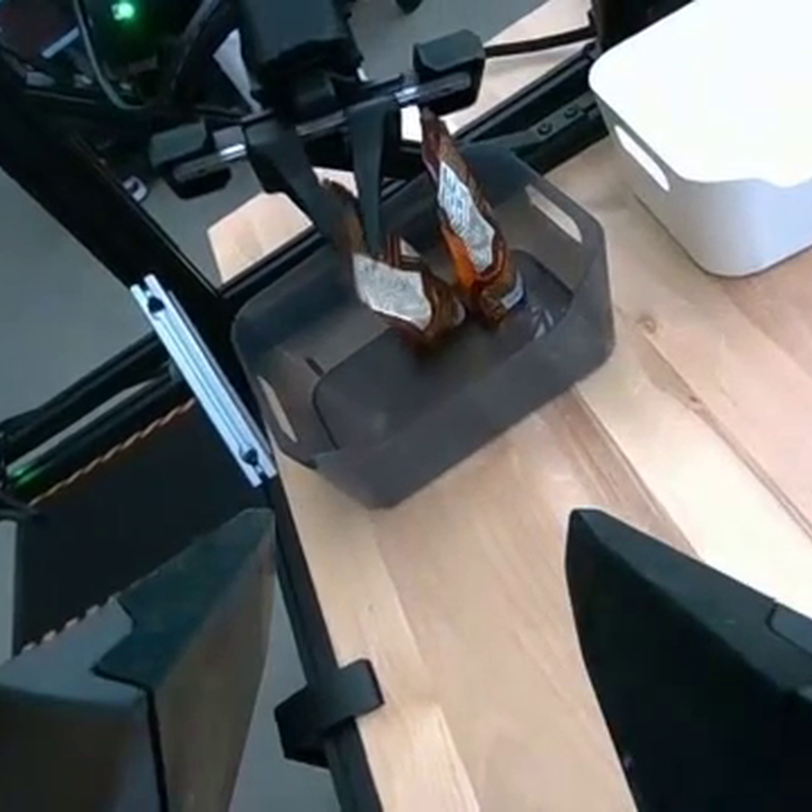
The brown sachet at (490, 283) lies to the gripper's right.
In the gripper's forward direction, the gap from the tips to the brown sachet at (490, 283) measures 33 centimeters.
